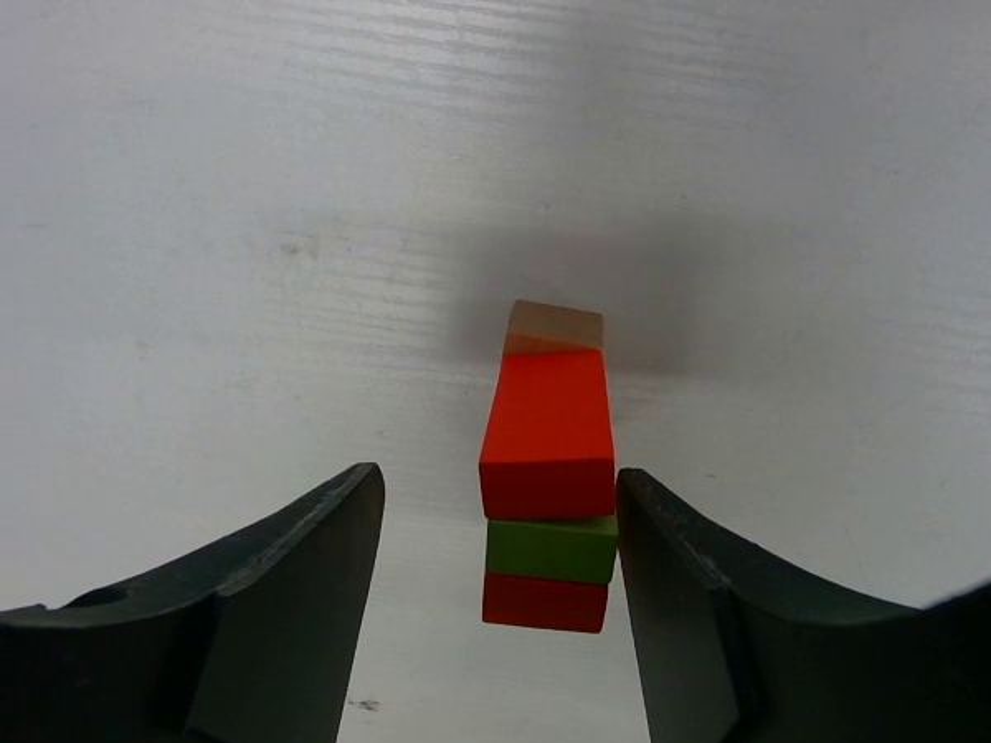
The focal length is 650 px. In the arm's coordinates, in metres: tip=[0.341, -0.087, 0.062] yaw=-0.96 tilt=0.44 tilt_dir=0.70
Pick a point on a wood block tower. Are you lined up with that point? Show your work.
Wood block tower: at (549, 477)
Going straight down, the gripper lands at: (497, 479)
Gap right in the image ≈ 0.012 m
Gap up in the image ≈ 0.017 m
Image right, in the arm's axes = (cos(yaw), sin(yaw)) = (cos(-0.96), sin(-0.96)) = (0.574, -0.819)
Image up, in the arm's axes = (-sin(yaw), cos(yaw)) = (0.819, 0.574)
Move = gap right × image right + gap up × image up = 0.012 × (0.574, -0.819) + 0.017 × (0.819, 0.574) = (0.021, 0.000) m
Target = tip + move = (0.341, -0.087) + (0.021, 0.000) = (0.362, -0.087) m
Distance to move = √(0.021² + 0.000²) = 0.021 m
Lined up (within 0.02 m)? 0.021 ≥ 0.02, so no
